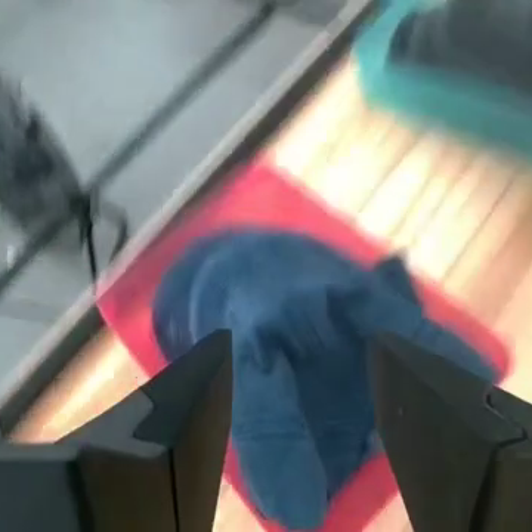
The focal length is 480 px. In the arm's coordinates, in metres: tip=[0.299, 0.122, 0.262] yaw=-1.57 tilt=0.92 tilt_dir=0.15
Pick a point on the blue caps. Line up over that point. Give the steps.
Blue caps: pixel (285, 325)
Where the gripper would land: (344, 478)
Error right in the picture: about -0.025 m
Error up in the picture: about 0.079 m
Picture right, in the arm's axes = (cos(yaw), sin(yaw)) = (cos(-1.57), sin(-1.57)) = (0.001, -1.000)
Picture up, in the arm's axes = (-sin(yaw), cos(yaw)) = (1.000, 0.001)
Move = error right * picture right + error up * picture up = -0.025 * (0.001, -1.000) + 0.079 * (1.000, 0.001) = (0.079, 0.025) m
Goal = tip + move = (0.299, 0.122) + (0.079, 0.025) = (0.378, 0.147) m
Distance to move = sqrt(0.079^2 + 0.025^2) = 0.083 m
Lined up to begin with (within 0.02 m)? 0.083 >= 0.02, so no
